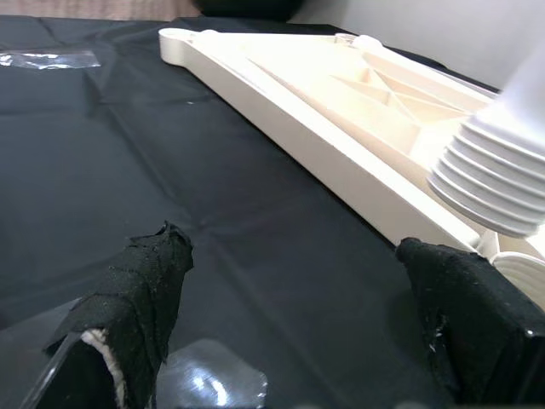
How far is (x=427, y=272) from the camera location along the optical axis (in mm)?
88

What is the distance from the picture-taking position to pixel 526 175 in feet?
0.45

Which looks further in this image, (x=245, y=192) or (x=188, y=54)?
(x=188, y=54)

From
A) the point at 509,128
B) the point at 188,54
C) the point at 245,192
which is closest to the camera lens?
the point at 509,128

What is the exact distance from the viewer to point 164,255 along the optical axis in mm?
84

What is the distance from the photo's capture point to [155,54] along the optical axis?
0.46 m

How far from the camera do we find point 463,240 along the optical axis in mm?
209

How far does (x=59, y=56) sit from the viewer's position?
1.299 feet

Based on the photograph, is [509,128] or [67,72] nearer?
[509,128]

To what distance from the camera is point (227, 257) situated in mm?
213

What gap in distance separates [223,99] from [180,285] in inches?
13.43

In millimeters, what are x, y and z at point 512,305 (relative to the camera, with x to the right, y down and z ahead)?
(44, 19, 64)

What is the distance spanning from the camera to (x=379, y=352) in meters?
0.18

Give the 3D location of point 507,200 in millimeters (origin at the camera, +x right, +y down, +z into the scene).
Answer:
(97, -2, 144)

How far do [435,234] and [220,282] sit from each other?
138mm

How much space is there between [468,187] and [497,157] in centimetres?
1.7

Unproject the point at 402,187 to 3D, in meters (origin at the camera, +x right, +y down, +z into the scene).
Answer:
(0.089, -0.012, 0.244)

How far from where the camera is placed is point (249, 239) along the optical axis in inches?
9.02

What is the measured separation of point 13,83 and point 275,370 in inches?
13.51

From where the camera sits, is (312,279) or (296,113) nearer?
(312,279)

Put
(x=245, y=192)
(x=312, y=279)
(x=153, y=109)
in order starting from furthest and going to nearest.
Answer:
(x=153, y=109) > (x=245, y=192) > (x=312, y=279)

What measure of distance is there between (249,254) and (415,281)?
0.447 ft

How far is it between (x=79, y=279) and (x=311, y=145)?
0.20 metres
